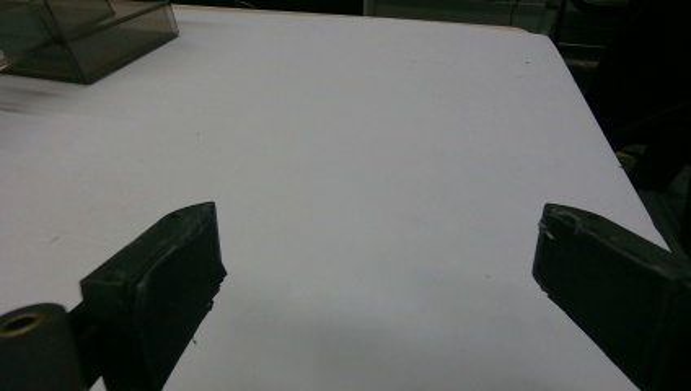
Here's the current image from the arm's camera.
the point at 440,245 depth estimate (millimeters) ... 160
viewer distance to the point at 580,74 (millimeters) ... 1551
which farther the point at 387,41 or the point at 132,230 ... point at 387,41
line length the point at 475,336 to the point at 580,74 (millimeters) ... 1838
the point at 488,87 camera distance (millimeters) ... 282
